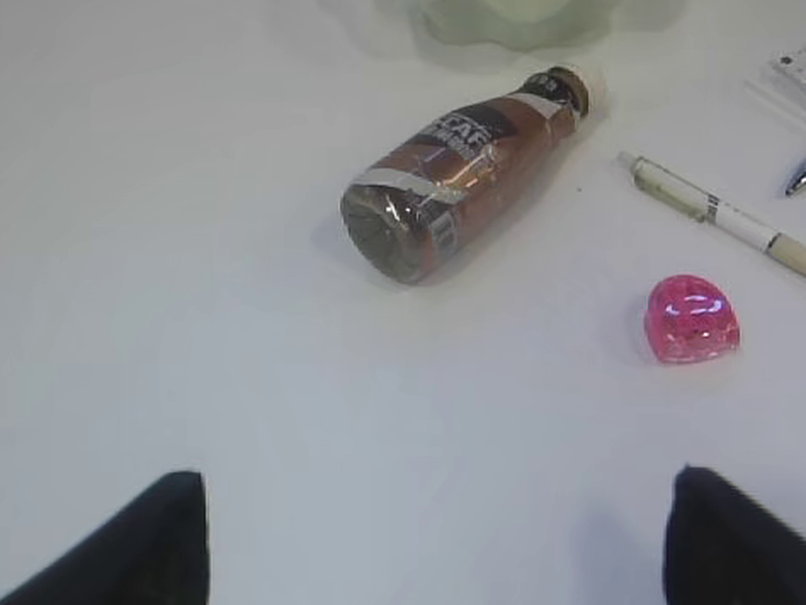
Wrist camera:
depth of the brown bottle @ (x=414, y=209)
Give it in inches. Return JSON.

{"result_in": 15.2}

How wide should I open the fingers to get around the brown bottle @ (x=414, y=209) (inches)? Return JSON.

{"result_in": 2.2}

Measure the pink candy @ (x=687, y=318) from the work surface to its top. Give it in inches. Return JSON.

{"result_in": 0.7}

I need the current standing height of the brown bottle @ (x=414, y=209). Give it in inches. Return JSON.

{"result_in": 2.4}

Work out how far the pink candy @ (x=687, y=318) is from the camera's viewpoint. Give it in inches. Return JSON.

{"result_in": 15.0}

